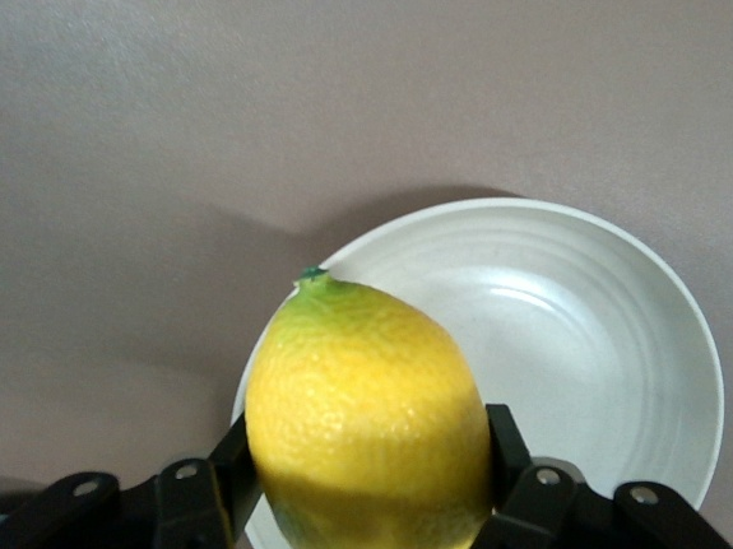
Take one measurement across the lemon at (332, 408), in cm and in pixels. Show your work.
Actual size ≈ 6.2 cm
Edges: (246, 408), (483, 408)
Size in pixels = 483 - 246 = 237 px
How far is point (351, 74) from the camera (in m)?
0.186
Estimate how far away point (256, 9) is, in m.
0.178
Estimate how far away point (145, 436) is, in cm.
20.3
